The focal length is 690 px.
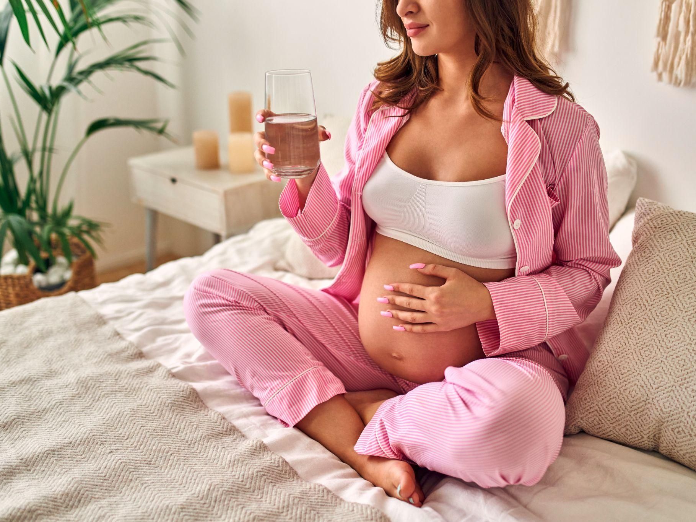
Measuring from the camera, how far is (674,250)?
1.21m

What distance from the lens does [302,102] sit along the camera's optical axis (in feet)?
3.48

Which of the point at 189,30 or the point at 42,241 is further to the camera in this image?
the point at 189,30

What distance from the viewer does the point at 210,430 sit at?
48.0 inches

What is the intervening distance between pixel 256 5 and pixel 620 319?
1.87 metres

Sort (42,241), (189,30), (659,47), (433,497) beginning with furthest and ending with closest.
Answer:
(189,30), (42,241), (659,47), (433,497)

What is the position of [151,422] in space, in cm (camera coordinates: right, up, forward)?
(-35, -29, 123)

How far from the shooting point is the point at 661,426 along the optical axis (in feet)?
3.70

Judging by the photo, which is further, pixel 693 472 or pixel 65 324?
pixel 65 324

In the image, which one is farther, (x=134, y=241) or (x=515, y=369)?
(x=134, y=241)

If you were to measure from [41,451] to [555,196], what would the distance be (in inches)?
39.1

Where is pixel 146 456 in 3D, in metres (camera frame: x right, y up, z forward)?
(-0.33, -0.32, 1.15)

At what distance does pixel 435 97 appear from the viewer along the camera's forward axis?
53.8 inches

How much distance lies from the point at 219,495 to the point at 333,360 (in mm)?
422

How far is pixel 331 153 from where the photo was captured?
1958mm

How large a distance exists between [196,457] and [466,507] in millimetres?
446

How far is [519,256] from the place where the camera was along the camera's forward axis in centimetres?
123

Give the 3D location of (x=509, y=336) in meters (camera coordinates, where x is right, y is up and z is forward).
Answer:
(0.28, -0.13, 1.20)

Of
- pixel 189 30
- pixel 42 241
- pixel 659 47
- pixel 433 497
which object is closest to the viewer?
pixel 433 497

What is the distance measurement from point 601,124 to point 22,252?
1.82 metres

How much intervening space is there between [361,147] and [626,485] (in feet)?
2.62

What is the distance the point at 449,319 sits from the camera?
3.94 feet

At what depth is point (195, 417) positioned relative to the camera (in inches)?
49.4
